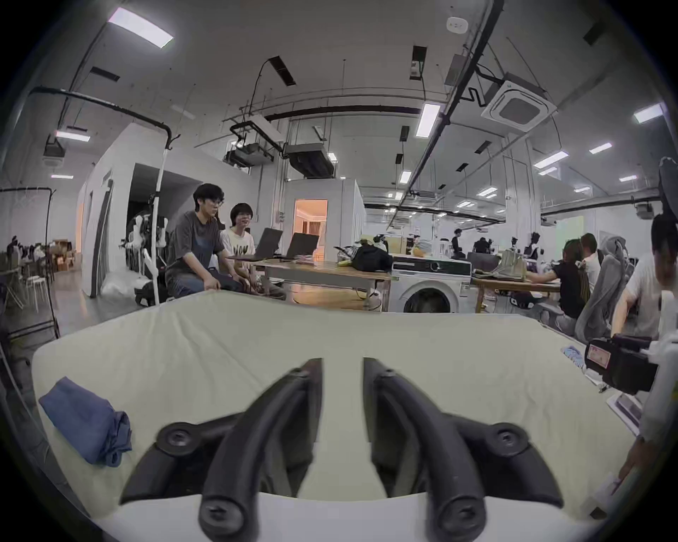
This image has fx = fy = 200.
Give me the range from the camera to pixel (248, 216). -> 170 cm
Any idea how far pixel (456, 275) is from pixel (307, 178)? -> 605 cm
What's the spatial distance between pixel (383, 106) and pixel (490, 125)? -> 417 cm
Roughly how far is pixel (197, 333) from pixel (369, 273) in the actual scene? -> 93 cm
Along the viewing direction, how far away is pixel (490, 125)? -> 390 cm
